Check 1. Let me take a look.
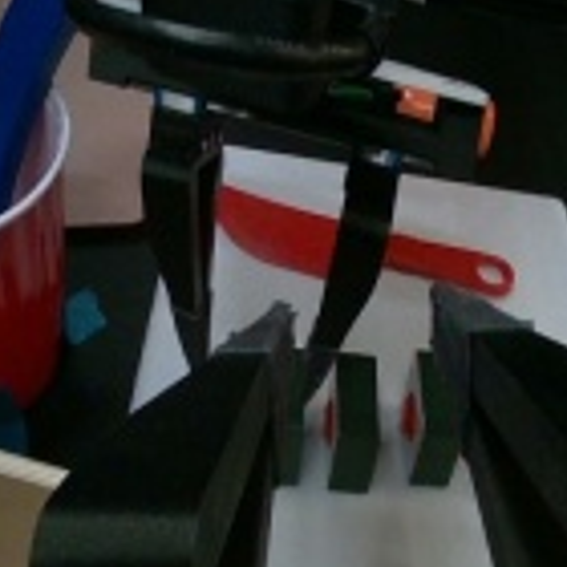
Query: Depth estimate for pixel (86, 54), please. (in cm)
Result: From the viewpoint of this photo, pixel (86, 54) is 48.8cm away.
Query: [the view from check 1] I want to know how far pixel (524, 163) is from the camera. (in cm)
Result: Measured from the camera, pixel (524, 163) is 47.4cm away.
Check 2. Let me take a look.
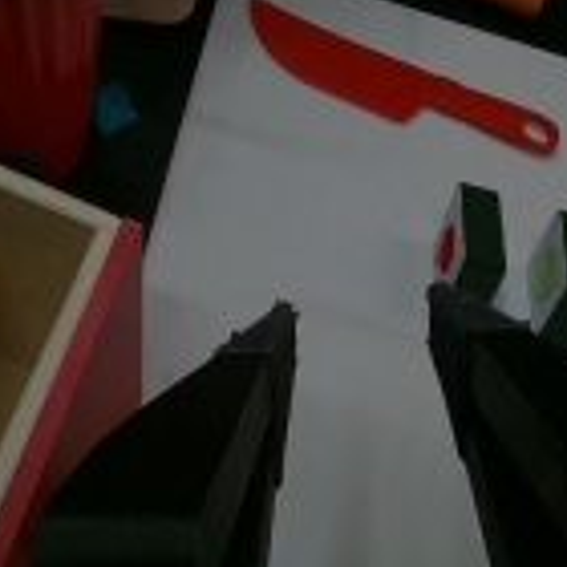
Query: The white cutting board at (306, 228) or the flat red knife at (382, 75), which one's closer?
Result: Of the flat red knife at (382, 75) and the white cutting board at (306, 228), the shallower in depth is the white cutting board.
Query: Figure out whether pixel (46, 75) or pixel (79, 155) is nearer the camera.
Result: From the camera's viewpoint, the closer of pixel (79, 155) and pixel (46, 75) is pixel (46, 75).
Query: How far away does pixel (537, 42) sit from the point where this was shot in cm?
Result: Pixel (537, 42) is at a depth of 42.5cm.
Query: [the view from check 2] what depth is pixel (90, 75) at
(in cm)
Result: Looking through the camera, pixel (90, 75) is about 28.7cm away.
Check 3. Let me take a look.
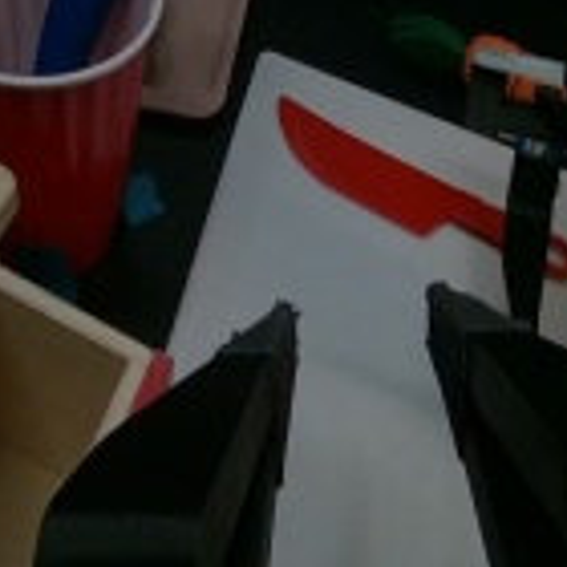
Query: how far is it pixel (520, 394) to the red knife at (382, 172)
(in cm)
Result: The straight-line distance between pixel (520, 394) and the red knife at (382, 172) is 30.3cm.
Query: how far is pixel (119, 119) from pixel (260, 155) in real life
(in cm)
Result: The distance separating pixel (260, 155) and pixel (119, 119) is roughly 12.9cm.
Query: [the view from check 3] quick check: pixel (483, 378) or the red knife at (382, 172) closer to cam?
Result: Of pixel (483, 378) and the red knife at (382, 172), the camera is closer to pixel (483, 378).
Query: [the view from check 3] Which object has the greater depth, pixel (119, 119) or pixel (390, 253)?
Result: Measured from the camera, the farther of pixel (119, 119) and pixel (390, 253) is pixel (390, 253).
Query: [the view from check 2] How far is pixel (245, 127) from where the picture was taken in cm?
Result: The camera sees pixel (245, 127) at a depth of 34.4cm.
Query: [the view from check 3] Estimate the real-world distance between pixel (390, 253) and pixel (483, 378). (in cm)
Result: The Euclidean distance from pixel (390, 253) to pixel (483, 378) measures 25.5cm.
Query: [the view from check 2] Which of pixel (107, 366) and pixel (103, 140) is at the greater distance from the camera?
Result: Measured from the camera, the farther of pixel (107, 366) and pixel (103, 140) is pixel (103, 140).
